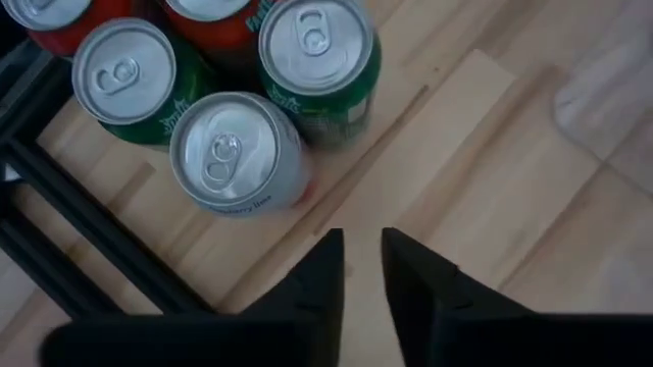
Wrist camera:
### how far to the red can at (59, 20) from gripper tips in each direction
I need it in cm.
left 15 / up 8 / forward 9

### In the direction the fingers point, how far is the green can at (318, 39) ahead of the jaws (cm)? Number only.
8

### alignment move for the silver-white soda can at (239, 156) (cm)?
left 5 / up 1

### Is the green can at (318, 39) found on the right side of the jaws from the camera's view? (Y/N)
N.

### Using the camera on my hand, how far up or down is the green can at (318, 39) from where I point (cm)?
up 7

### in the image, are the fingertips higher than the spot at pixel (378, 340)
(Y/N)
Y.

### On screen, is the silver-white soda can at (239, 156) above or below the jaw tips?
Above.

